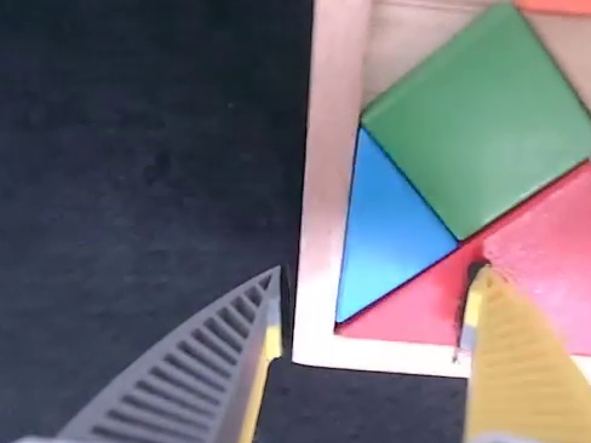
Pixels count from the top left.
pixel (227,366) to the small blue triangle at (390,230) dist (centimetres):
4.4
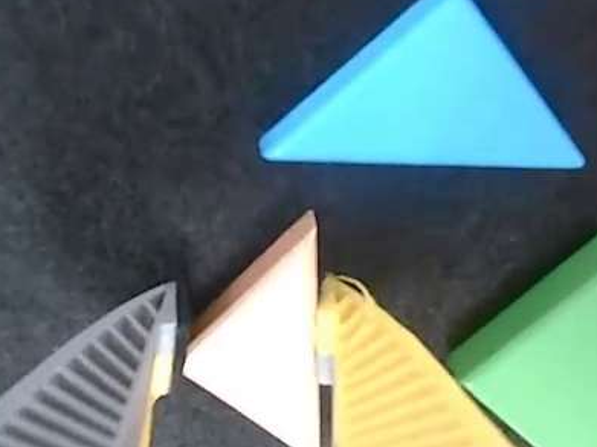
the blue triangle at (429,90) to the tan triangle at (263,348) dist (centimetres):
5.2
